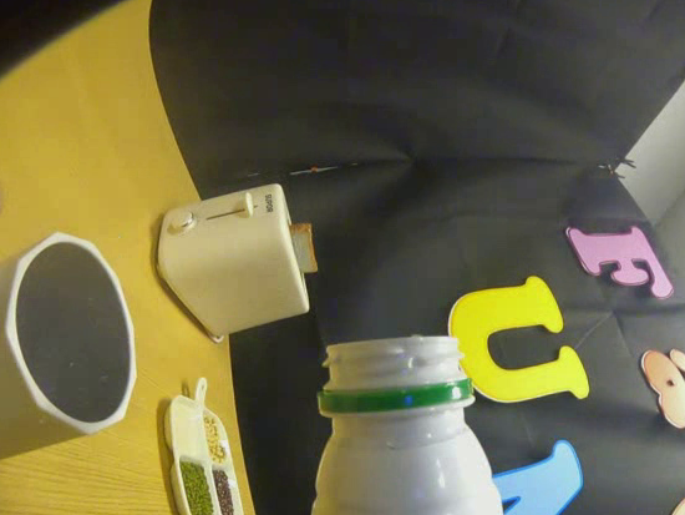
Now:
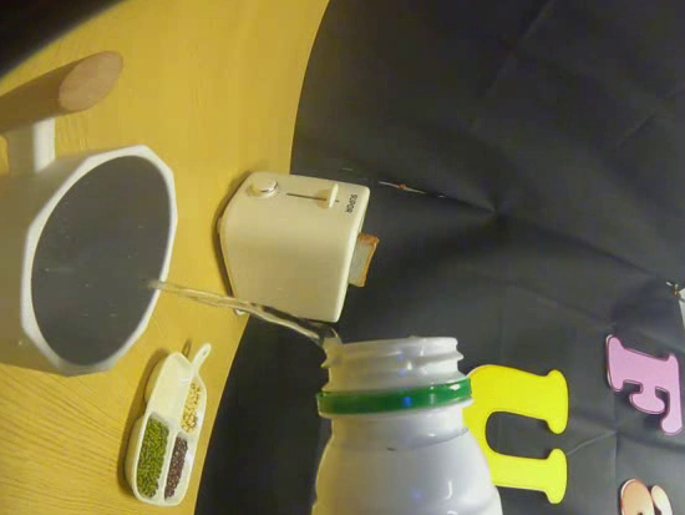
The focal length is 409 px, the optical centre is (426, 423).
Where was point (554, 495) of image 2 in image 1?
[580, 391]
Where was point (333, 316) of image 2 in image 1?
[303, 307]
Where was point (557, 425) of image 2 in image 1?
[555, 325]
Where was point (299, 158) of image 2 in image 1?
[202, 183]
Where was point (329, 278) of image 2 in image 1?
[282, 276]
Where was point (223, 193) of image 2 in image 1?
[149, 242]
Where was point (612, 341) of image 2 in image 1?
[572, 232]
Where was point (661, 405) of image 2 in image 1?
[645, 274]
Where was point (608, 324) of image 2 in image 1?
[562, 220]
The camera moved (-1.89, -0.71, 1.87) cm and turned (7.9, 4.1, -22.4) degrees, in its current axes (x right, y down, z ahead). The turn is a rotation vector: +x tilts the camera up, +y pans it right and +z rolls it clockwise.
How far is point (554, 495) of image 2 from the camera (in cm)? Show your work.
Match in image 1: (580, 391)
Lens distortion: too large to triangulate
Depth ≈ 99.1 cm
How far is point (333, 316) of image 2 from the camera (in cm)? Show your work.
Match in image 1: (303, 307)
Lens distortion: too large to triangulate
Depth ≈ 61.8 cm
